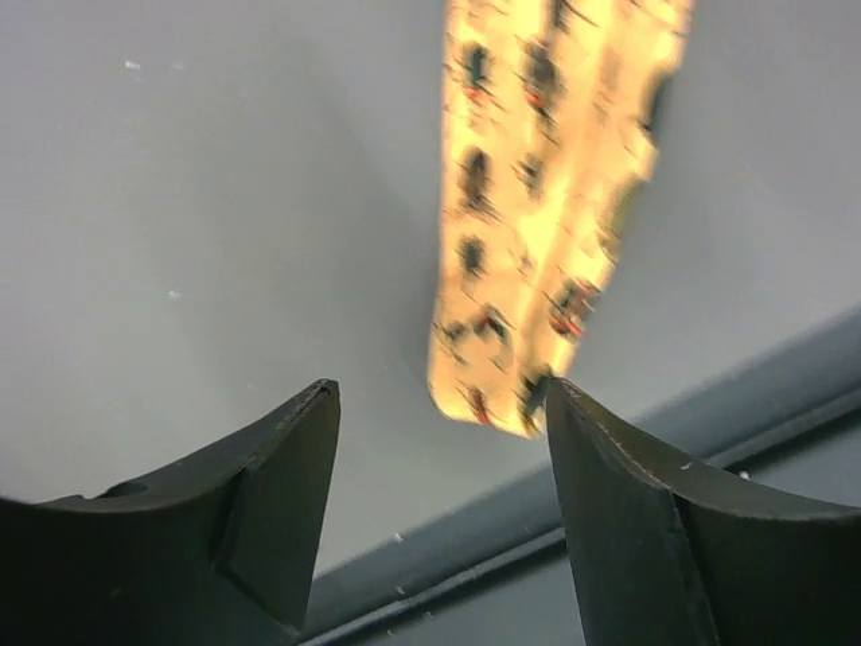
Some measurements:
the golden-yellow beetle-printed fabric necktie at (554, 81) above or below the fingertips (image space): Above.
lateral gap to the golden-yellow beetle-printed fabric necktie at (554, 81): Right 3.8 cm.
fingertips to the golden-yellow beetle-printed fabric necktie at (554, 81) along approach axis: 9.7 cm.
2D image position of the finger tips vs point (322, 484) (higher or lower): Higher.
